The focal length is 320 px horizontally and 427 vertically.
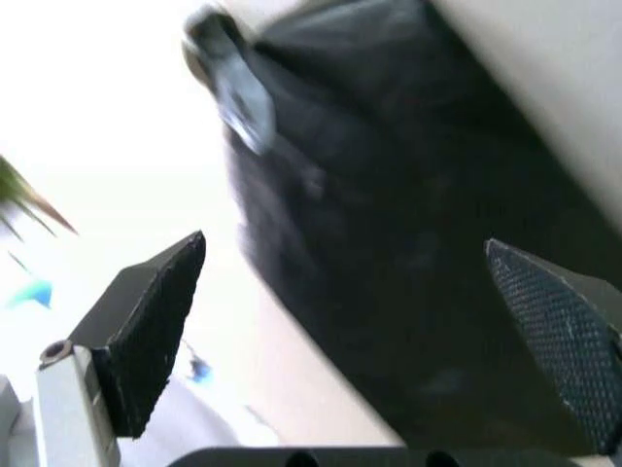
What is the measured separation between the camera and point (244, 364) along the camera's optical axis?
0.656 m

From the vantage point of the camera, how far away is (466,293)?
0.291 meters

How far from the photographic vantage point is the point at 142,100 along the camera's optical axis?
17.52 inches

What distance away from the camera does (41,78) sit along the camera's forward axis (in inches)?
20.31

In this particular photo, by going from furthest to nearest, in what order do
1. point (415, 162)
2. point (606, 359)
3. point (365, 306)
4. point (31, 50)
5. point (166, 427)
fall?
point (166, 427) > point (31, 50) > point (365, 306) > point (415, 162) > point (606, 359)

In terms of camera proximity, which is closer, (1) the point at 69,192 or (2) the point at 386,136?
(2) the point at 386,136

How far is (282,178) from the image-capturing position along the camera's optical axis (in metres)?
0.338

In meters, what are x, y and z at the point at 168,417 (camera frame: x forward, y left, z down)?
(1.180, 0.526, 0.517)

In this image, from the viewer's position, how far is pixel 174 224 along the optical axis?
0.540m

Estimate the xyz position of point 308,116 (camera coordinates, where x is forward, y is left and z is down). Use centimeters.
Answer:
(29.0, -0.1, -8.2)

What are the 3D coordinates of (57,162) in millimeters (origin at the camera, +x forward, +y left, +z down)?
(612, 490, -105)

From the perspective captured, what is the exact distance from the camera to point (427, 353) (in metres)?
0.350

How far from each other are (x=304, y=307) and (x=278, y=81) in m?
0.220

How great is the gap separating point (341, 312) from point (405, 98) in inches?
8.28

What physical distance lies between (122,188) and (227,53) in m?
0.352

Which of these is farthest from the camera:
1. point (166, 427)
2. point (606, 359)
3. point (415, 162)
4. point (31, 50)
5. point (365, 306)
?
point (166, 427)

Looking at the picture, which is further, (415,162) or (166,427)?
(166,427)

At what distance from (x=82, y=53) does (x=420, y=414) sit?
60.2 centimetres

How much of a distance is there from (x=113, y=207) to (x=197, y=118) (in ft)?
0.969

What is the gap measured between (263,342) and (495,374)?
15.32 inches

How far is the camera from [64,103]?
521 millimetres

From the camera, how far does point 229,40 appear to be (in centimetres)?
31.6
